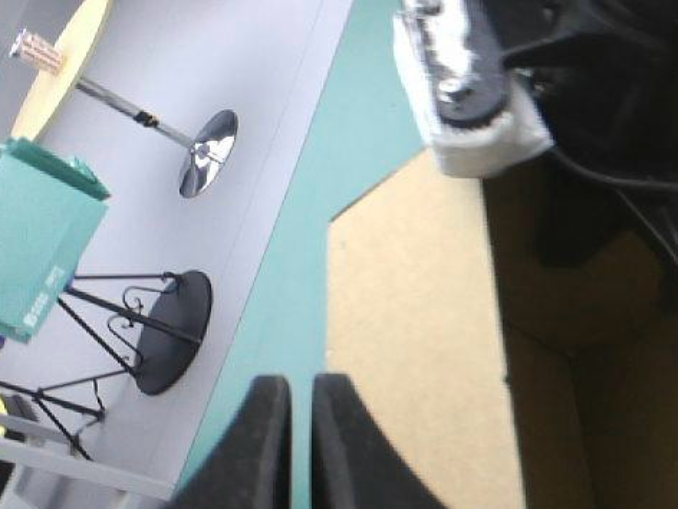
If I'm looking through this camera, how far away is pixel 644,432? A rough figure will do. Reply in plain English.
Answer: From the look of it, pixel 644,432 is 34 centimeters from the camera.
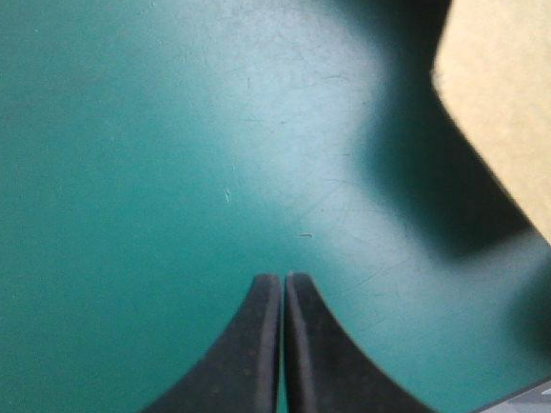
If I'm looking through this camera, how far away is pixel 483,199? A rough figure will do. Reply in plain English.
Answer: From the look of it, pixel 483,199 is 27 centimeters from the camera.
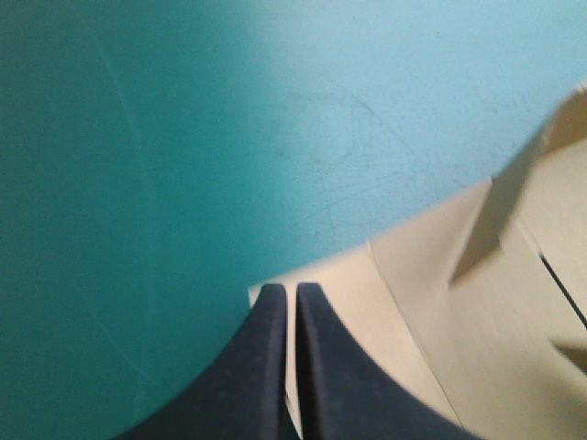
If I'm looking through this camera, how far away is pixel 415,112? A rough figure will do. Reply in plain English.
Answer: From the look of it, pixel 415,112 is 38 centimeters from the camera.
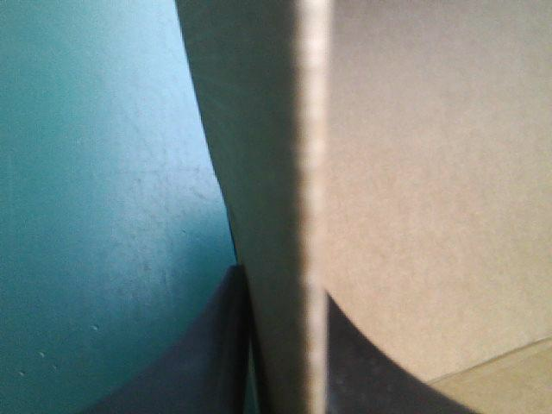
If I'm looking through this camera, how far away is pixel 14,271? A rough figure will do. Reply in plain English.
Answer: From the look of it, pixel 14,271 is 24 centimeters from the camera.
